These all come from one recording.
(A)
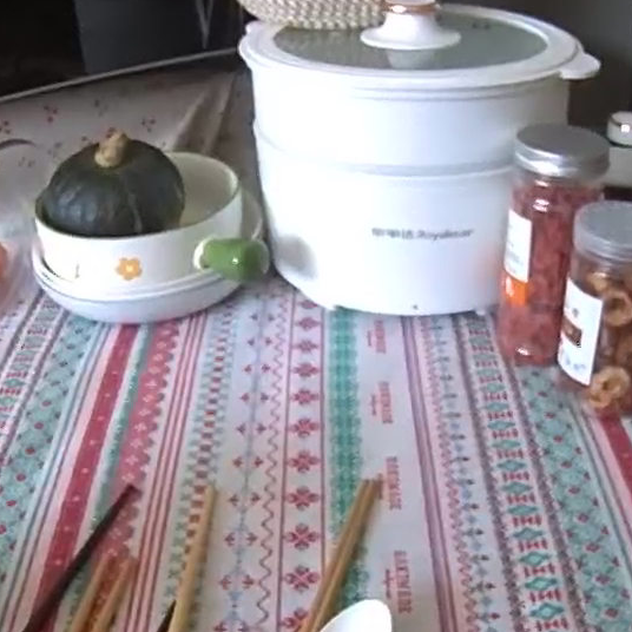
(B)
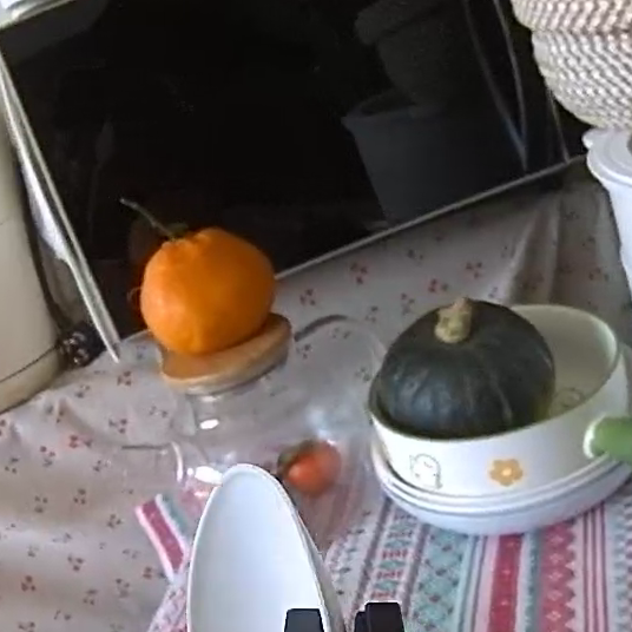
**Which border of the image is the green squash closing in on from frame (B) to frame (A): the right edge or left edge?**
left edge

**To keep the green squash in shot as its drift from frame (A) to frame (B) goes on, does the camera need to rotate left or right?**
right

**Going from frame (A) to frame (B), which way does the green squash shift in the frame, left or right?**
right

